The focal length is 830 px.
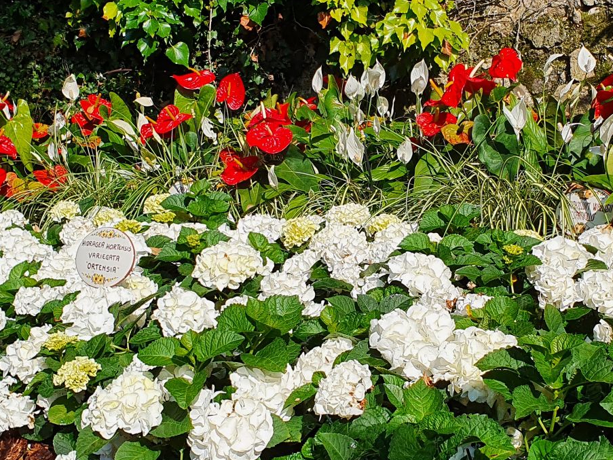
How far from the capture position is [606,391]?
4.61 ft

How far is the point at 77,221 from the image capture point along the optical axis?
9.05 ft

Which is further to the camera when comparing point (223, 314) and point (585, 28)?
point (585, 28)

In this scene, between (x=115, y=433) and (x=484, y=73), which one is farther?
(x=484, y=73)

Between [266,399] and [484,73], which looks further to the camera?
[484,73]

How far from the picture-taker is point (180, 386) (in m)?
1.63

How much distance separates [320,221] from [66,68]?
3.09m

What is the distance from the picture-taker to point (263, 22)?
4.72 meters

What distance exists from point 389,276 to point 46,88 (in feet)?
11.8

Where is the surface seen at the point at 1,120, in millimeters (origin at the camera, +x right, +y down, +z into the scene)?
(-1432, -523, 4195)

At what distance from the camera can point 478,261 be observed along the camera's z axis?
201cm

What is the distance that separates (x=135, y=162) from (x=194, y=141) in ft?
1.04

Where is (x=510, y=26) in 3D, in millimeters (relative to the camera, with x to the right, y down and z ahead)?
(1031, -1028, 4094)

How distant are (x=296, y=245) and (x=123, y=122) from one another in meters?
1.37

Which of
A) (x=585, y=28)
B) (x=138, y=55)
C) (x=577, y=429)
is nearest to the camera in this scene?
(x=577, y=429)

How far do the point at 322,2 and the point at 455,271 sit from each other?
8.27 ft

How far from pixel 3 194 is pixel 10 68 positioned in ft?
5.59

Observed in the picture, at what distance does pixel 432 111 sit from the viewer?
3.14 meters

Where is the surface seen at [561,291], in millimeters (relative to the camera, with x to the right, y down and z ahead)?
(571, 139, 1808)

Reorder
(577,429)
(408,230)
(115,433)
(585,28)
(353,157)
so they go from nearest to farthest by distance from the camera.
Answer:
(577,429) < (115,433) < (408,230) < (353,157) < (585,28)

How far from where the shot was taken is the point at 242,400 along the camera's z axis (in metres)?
1.58

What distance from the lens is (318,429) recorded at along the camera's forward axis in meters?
1.64

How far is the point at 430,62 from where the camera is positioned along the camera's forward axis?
13.7 feet
